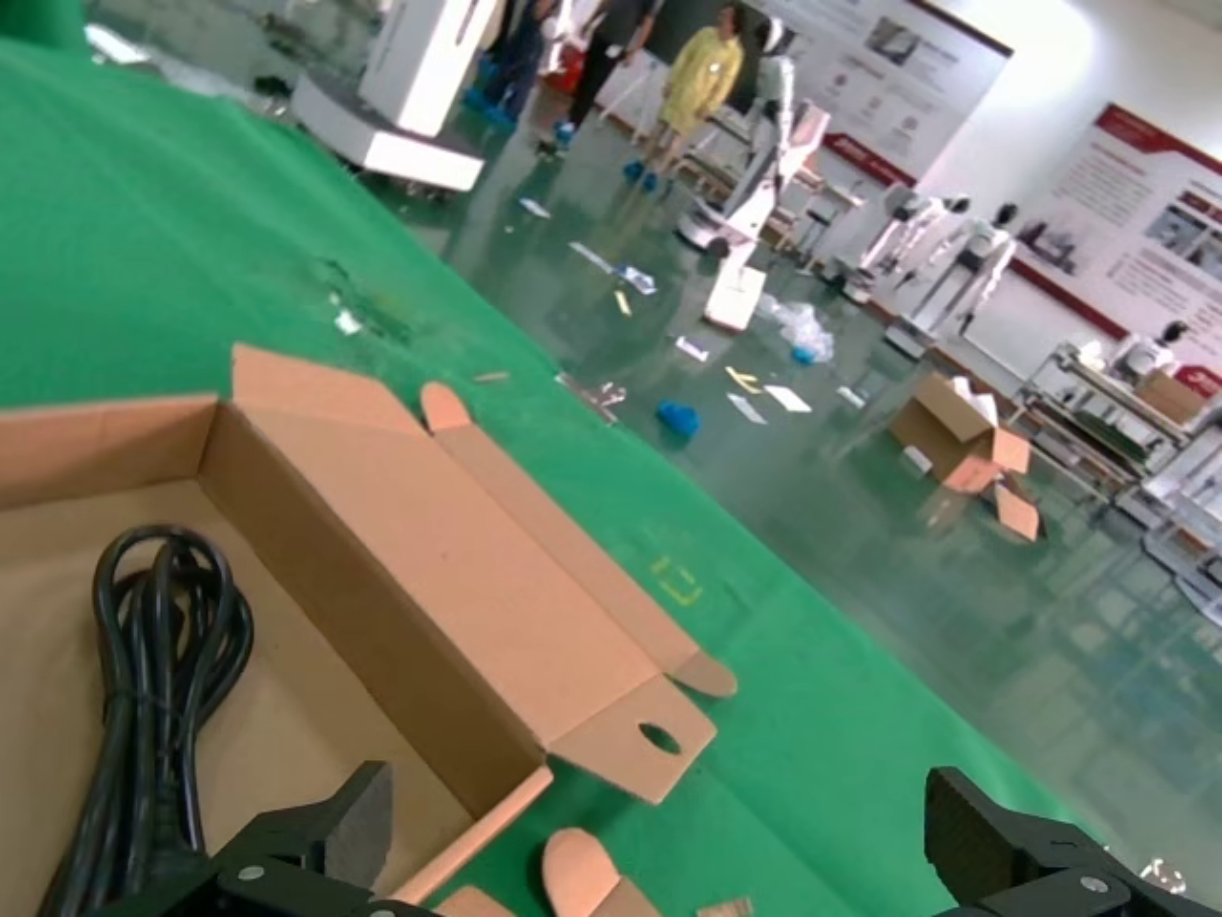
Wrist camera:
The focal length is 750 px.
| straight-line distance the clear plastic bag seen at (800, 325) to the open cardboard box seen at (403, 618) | 498 centimeters |
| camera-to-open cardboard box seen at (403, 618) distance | 33 centimeters |
